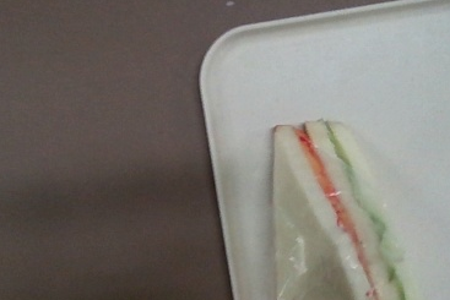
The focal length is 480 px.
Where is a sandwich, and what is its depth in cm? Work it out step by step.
Location: (346, 294)
Edge pixels: (276, 270), (387, 223)
Apparent span = √((387 − 276)² + (270 − 223)²) = 121 px
True span ≈ 8.2 cm
Depth = focal length × true span / apparent span = 480 × 8.2 / 121 = 32.5 cm
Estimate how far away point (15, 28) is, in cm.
31.6
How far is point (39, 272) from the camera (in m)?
0.35
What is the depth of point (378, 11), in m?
0.30
